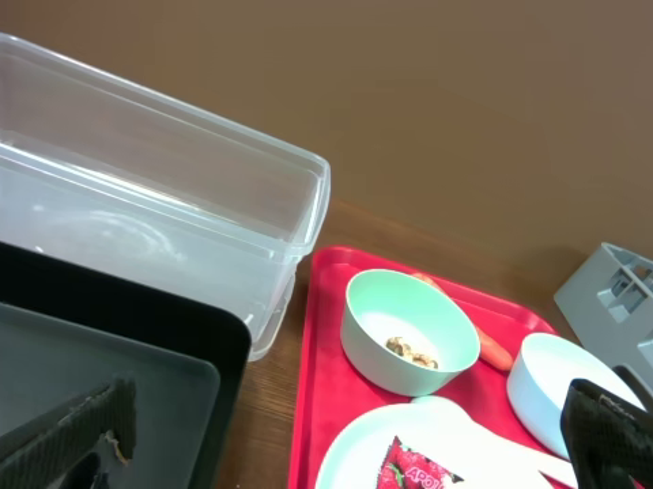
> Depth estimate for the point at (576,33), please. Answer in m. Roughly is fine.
0.50 m.
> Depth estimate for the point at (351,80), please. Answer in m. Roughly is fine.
0.55 m.
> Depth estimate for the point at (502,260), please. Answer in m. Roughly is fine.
0.65 m.
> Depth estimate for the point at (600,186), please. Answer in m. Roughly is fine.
0.58 m.
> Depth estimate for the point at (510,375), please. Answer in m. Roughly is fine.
0.38 m.
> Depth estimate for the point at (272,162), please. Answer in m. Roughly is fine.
0.43 m.
